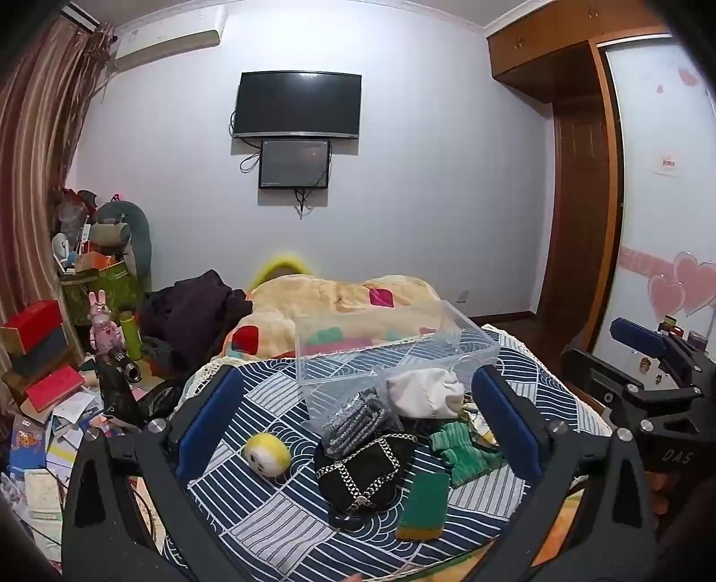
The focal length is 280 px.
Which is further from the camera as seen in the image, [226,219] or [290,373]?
[226,219]

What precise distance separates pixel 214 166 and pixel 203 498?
1.661 m

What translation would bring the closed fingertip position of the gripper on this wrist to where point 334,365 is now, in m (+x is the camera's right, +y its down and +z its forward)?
(-0.038, 0.086, 0.293)

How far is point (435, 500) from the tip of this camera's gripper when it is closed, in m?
0.165

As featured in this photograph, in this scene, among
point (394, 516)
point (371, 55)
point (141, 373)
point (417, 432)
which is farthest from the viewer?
point (371, 55)

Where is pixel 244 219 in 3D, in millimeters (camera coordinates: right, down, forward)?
(-679, -419, 1505)

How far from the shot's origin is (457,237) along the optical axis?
6.088 feet

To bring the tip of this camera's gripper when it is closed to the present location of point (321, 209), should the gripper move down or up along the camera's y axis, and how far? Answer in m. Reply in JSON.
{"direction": "up", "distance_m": 0.516}

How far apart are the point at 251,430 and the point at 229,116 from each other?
1690 millimetres

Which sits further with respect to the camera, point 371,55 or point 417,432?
point 371,55

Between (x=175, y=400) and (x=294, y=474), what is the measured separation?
524mm

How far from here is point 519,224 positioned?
1954mm

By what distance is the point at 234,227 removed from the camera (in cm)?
150.4

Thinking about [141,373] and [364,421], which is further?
[141,373]

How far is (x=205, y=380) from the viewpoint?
38.6cm

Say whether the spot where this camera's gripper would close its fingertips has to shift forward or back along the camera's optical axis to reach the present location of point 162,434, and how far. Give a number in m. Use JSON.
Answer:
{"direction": "back", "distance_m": 0.070}

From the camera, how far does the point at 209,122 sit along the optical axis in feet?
4.122

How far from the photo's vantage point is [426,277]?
1.900m

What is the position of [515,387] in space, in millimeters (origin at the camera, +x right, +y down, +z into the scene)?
(233, 145, 342)

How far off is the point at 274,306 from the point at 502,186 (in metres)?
1.890

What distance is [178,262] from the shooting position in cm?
147.0

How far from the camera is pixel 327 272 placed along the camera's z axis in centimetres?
172.9

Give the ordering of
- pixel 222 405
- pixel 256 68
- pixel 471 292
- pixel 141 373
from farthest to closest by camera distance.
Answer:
pixel 471 292
pixel 256 68
pixel 141 373
pixel 222 405

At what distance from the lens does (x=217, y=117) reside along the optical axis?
125.9 centimetres

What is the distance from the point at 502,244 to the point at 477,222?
1.053 feet

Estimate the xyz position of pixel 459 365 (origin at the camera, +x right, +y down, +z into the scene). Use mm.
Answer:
(127, 95, 319)

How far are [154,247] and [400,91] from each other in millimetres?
1887
